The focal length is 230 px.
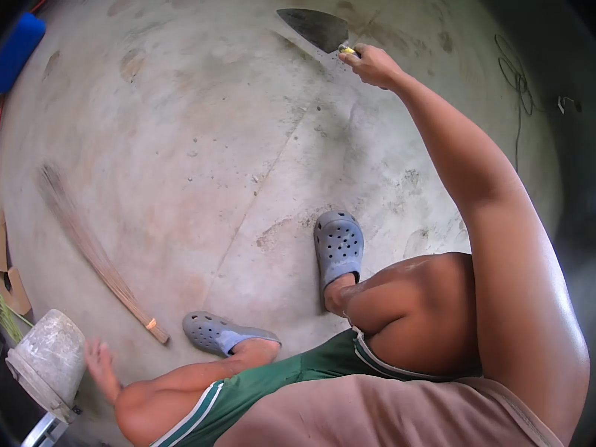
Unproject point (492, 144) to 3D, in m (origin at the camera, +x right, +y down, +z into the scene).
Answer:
(0.227, -0.096, 0.184)

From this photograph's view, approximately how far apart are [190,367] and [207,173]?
0.413 meters

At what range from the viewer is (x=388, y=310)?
245mm

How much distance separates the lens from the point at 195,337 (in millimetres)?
538

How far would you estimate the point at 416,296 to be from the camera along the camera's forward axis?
0.219 metres

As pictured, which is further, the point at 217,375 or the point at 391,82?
the point at 217,375

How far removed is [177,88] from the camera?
409 millimetres

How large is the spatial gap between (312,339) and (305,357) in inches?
10.98

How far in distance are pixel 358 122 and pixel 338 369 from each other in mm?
536

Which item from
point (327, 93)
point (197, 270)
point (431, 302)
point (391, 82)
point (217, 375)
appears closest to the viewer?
point (431, 302)

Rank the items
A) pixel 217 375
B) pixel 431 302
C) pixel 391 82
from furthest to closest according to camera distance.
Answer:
1. pixel 217 375
2. pixel 391 82
3. pixel 431 302

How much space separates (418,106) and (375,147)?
27.5 centimetres

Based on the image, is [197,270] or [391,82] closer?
[391,82]

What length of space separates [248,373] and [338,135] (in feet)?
1.846

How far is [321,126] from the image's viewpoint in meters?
0.505

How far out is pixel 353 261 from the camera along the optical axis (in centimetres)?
54.9

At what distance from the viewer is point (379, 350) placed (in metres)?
0.237

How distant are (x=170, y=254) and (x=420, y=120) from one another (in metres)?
0.606

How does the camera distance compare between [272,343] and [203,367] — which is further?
[272,343]

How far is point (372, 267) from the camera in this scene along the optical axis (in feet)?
2.114

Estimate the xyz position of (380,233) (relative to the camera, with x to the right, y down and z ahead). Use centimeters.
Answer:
(23.2, 2.6, 61.8)

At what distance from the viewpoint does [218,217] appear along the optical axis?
51.9 cm

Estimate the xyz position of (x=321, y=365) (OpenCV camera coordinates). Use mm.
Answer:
(42, 254, 352)
